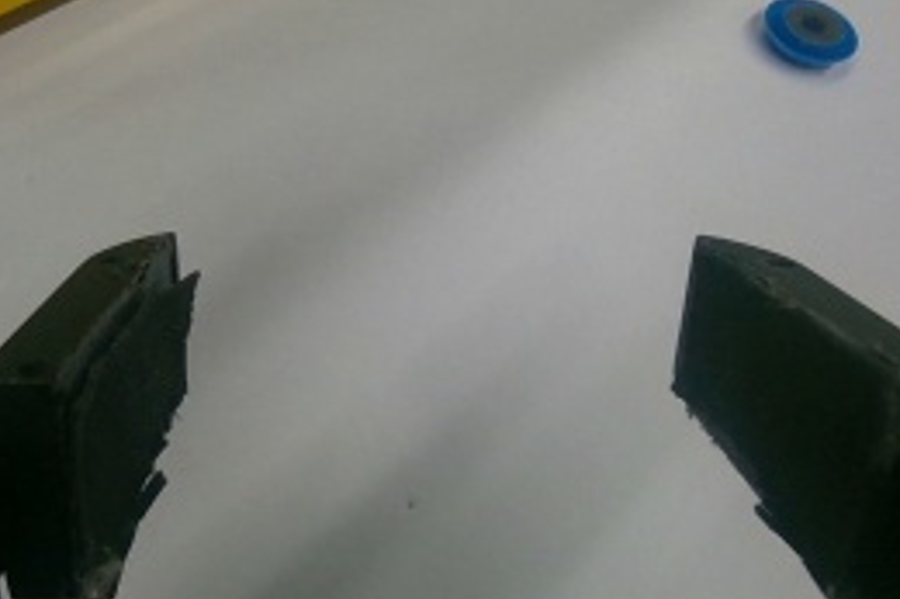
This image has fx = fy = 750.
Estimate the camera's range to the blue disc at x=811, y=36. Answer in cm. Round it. 23 centimeters.
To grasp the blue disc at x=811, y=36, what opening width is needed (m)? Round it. 0.03 meters.
